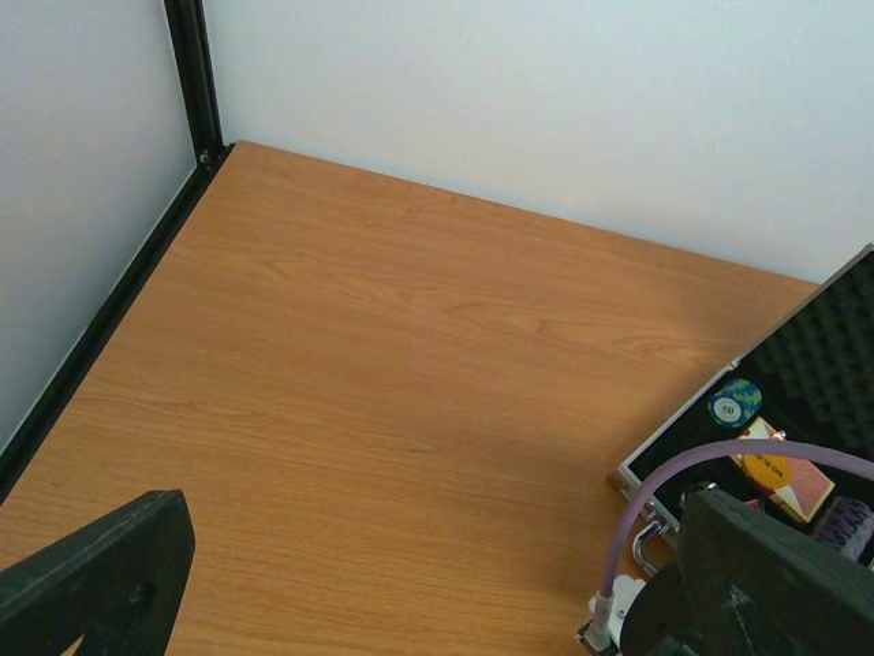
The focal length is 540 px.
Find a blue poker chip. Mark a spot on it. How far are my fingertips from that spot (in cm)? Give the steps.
Where the fingertips would meet: pixel (435, 523), depth ≈ 9.5 cm
Blue poker chip: pixel (732, 406), depth ≈ 55.4 cm
Forward = object depth - fingertip depth = 55.4 - 9.5 = 45.9 cm
Right of the fingertips ≈ 31.4 cm
Down from the fingertips ≈ 4.5 cm
Total distance = √(forward² + right² + down²) = √(45.9² + 31.4² + 4.5²) = 55.8 cm
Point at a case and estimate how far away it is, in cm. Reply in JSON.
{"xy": [811, 368], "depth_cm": 51.1}
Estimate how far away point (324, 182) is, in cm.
68.3
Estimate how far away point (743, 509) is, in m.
0.08
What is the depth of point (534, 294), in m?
0.63
